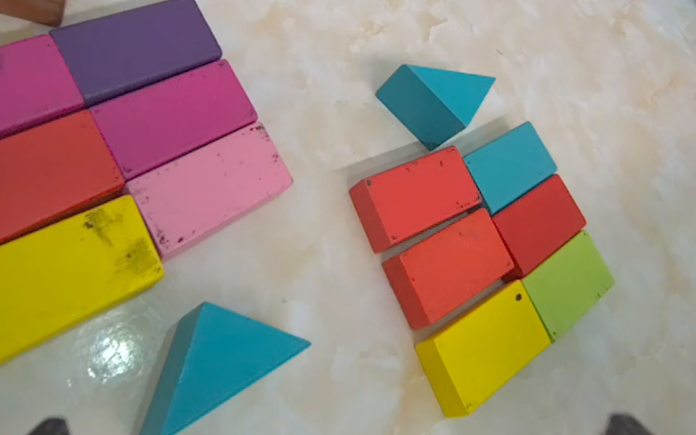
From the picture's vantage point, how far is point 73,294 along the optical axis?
7.62 inches

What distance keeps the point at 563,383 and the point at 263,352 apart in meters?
0.17

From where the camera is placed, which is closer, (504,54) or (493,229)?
(493,229)

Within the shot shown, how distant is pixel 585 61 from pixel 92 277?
337mm

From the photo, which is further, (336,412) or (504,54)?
(504,54)

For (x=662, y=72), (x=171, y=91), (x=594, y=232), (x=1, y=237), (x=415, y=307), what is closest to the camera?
(x=1, y=237)

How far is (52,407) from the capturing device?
197 millimetres

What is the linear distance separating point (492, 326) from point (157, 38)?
0.599 feet

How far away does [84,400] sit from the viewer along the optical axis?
0.20m

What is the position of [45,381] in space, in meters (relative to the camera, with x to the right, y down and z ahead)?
(-0.095, 0.046, 0.198)

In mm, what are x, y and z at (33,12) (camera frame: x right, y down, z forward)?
(-119, -73, 216)

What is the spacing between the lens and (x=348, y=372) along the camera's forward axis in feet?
0.82

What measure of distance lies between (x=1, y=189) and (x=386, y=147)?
16.6cm

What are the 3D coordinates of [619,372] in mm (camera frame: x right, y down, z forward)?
(140, 71, 326)

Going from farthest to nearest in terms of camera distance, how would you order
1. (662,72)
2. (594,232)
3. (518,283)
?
(662,72) > (594,232) > (518,283)

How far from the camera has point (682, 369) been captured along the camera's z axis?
1.152ft

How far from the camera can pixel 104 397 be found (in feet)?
0.67

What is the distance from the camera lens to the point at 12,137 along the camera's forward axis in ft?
0.64

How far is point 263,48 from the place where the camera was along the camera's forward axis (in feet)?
0.90

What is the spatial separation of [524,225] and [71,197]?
20.7 centimetres

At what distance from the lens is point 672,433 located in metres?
0.33

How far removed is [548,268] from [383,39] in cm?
13.7

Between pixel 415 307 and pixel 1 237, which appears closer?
pixel 1 237
